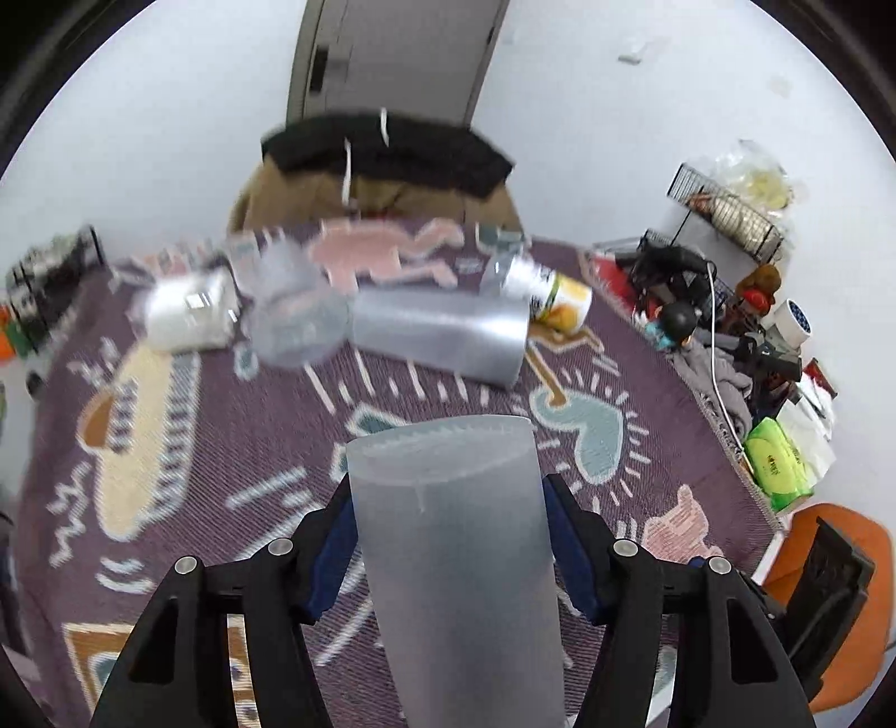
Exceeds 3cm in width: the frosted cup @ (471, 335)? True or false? True
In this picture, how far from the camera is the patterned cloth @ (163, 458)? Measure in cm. 19.8cm
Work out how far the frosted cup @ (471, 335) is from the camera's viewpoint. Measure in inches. 11.0in
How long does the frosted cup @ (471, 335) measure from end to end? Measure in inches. 5.8in
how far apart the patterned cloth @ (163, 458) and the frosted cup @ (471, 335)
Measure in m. 0.275m
